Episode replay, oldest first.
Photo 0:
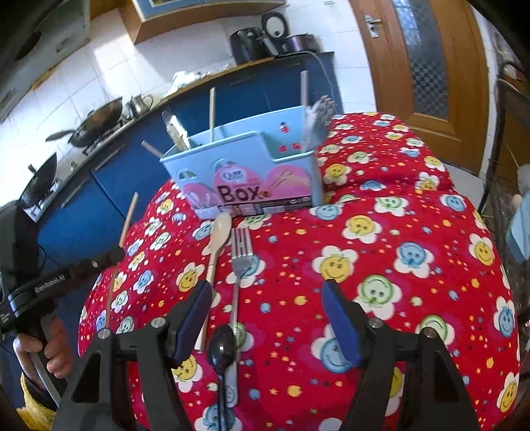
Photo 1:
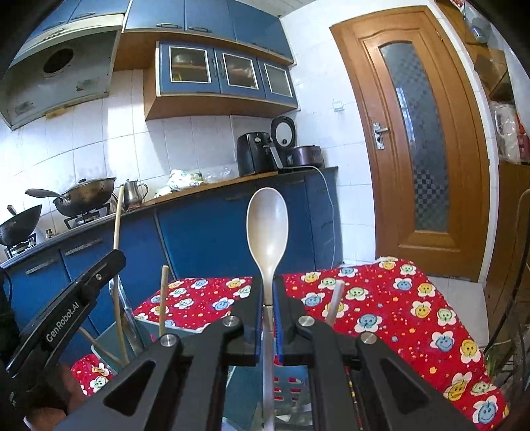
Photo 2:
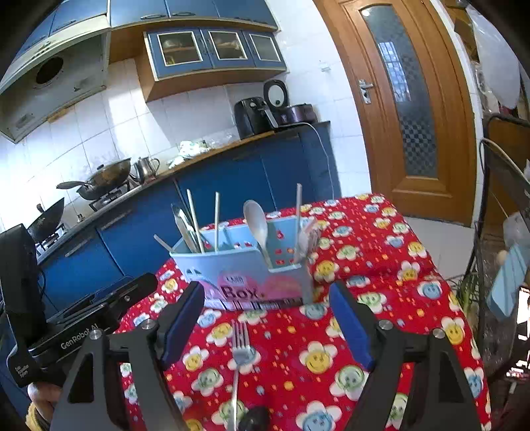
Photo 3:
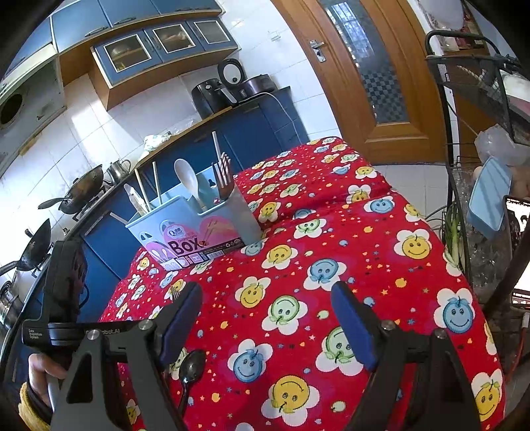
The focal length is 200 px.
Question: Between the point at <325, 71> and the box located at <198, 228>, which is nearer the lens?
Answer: the box located at <198, 228>

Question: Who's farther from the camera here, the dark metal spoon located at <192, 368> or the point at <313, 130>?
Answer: the point at <313, 130>

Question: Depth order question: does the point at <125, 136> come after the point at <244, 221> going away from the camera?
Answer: yes

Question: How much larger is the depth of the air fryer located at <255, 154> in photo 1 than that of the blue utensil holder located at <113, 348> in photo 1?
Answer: about 101.3 centimeters

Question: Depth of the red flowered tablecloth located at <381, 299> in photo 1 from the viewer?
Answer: about 26.5 centimeters

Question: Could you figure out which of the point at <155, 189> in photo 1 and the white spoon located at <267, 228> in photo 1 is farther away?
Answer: the point at <155, 189> in photo 1

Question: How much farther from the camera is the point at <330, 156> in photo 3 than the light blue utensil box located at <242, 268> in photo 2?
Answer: 12.8 centimeters

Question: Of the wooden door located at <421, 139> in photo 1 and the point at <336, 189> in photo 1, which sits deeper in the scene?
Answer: the point at <336, 189> in photo 1

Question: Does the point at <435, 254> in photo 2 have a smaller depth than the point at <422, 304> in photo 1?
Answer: no

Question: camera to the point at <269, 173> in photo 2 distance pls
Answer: about 108.9 centimeters

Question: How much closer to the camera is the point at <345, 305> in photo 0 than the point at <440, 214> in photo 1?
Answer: 83.3 centimeters

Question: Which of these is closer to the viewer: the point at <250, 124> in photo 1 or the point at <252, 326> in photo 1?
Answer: the point at <252, 326> in photo 1

